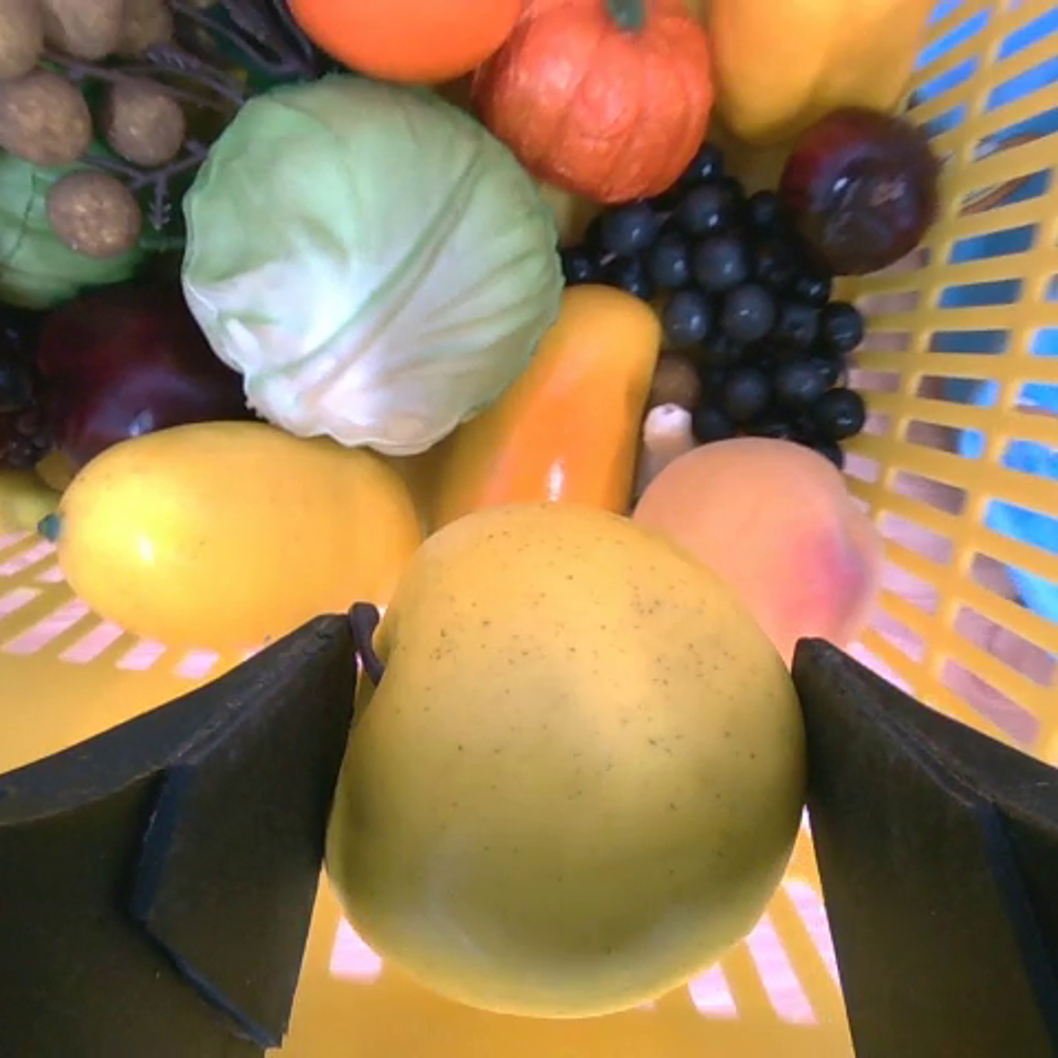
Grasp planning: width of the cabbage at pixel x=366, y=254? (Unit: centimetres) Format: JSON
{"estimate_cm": 9}
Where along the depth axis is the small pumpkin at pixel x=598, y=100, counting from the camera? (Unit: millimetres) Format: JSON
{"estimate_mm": 244}
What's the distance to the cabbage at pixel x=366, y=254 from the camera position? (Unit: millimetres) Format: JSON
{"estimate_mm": 200}
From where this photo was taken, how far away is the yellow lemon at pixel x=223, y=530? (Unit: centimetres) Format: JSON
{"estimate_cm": 21}
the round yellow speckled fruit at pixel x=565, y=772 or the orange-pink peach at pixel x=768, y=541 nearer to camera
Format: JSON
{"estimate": "round yellow speckled fruit"}
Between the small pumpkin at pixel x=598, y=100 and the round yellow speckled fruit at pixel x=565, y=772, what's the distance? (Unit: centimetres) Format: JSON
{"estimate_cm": 21}
